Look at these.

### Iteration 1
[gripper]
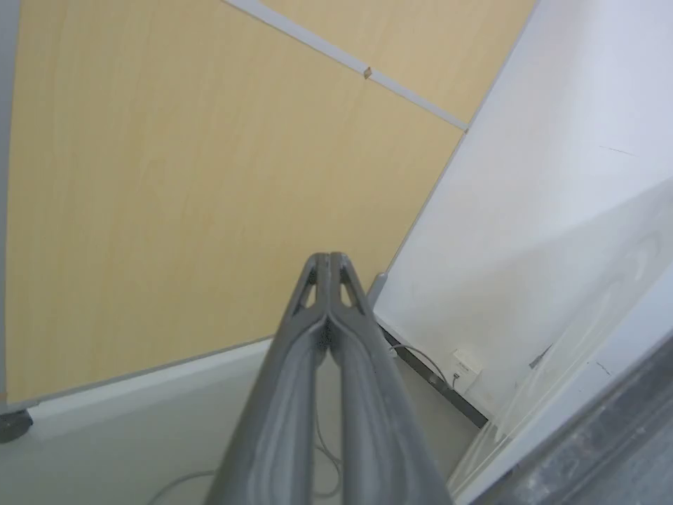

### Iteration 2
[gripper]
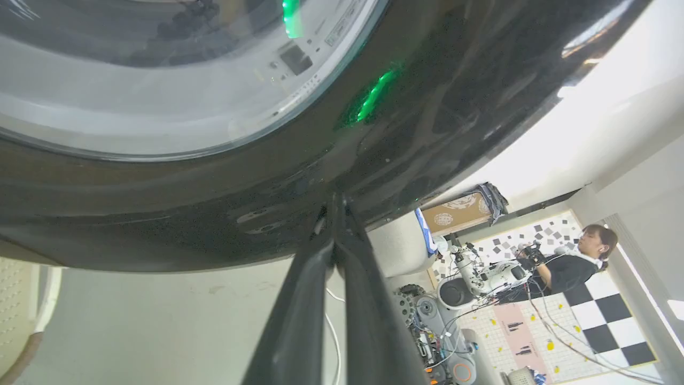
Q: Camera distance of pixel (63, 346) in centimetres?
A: 36.6cm
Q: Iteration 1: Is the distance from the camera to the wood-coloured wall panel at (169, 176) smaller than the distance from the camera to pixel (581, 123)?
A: yep
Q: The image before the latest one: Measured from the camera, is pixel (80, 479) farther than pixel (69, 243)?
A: yep
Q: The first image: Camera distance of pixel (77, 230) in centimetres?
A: 46.4cm
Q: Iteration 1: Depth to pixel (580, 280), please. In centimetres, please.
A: 87.2cm
